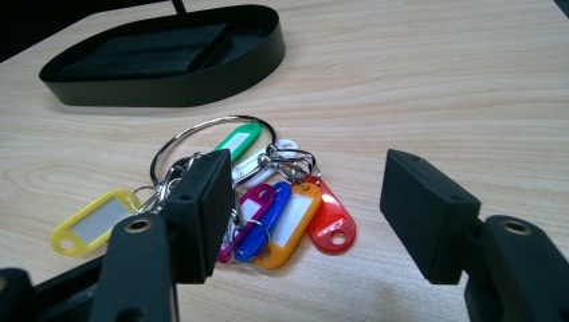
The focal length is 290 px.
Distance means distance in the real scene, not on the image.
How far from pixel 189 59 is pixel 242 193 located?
0.18 metres

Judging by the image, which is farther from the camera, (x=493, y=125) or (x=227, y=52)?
(x=227, y=52)

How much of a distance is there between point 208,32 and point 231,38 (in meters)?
0.03

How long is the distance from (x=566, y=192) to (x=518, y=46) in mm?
142

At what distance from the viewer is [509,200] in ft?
0.44

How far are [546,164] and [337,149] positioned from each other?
10.4 cm

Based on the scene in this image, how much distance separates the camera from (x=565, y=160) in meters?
0.14

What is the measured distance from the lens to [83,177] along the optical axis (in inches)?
8.52

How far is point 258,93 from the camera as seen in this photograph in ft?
0.82

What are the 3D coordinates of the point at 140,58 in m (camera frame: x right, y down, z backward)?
(-0.155, -0.110, -0.313)

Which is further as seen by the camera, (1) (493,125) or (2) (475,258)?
(1) (493,125)

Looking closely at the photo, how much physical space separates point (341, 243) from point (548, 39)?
0.749 ft

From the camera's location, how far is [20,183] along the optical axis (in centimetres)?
22.9

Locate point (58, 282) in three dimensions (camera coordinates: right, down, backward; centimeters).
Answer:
(-4.7, 2.6, -6.1)

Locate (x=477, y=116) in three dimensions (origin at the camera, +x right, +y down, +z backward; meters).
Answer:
(0.117, -0.027, -0.176)

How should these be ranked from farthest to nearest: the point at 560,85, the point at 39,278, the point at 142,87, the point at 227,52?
the point at 227,52 → the point at 142,87 → the point at 560,85 → the point at 39,278

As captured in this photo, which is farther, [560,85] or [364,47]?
[364,47]

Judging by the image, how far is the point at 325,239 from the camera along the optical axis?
135 millimetres

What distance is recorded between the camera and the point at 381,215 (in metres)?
0.14

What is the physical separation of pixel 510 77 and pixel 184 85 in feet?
0.78

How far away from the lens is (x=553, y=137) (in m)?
0.15

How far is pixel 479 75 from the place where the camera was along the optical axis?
0.20 metres

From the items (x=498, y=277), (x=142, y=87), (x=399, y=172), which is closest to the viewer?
(x=498, y=277)
